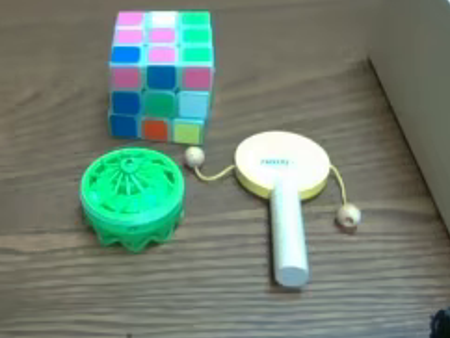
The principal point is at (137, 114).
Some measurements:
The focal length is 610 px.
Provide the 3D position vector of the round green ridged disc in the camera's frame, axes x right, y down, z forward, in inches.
(-0.1, 1.3, 11.9)
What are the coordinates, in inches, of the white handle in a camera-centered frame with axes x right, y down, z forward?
(2.9, 1.6, 12.0)
